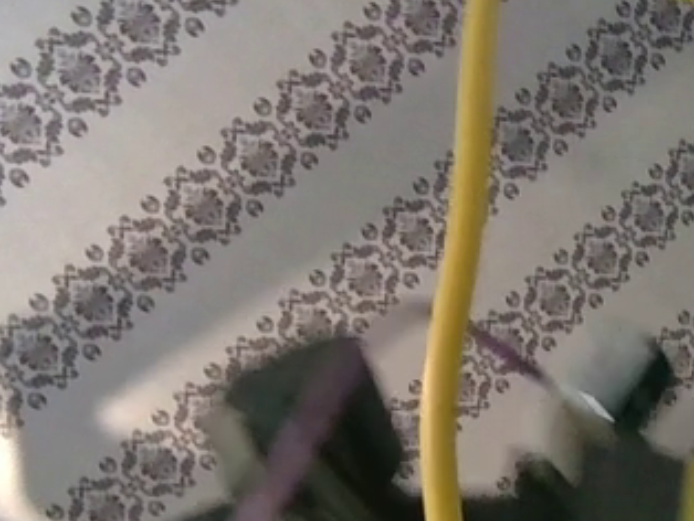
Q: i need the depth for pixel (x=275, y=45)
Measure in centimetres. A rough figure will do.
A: around 73 centimetres
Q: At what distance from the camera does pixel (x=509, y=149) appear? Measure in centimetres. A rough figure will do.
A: around 77 centimetres
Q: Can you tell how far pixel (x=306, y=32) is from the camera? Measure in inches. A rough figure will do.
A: around 29 inches
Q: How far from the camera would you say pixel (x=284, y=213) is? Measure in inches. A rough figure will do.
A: around 29 inches
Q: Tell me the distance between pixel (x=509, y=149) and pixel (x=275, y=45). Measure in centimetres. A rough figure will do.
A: around 22 centimetres
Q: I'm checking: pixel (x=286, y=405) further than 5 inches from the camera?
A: yes
